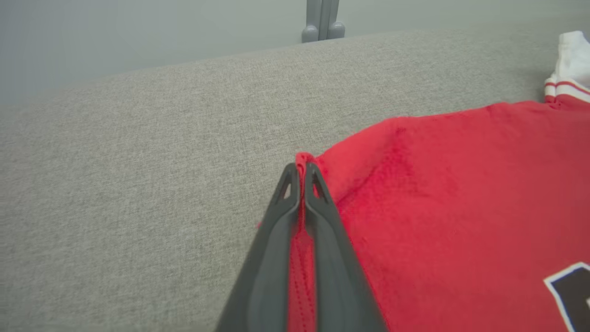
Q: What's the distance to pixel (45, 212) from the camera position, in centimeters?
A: 14.1
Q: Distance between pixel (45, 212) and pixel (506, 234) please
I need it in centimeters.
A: 28.8
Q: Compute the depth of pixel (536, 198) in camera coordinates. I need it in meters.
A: 0.134
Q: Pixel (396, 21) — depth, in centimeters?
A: 55.8
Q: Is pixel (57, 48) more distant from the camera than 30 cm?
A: Yes
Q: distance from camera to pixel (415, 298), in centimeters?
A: 10.8
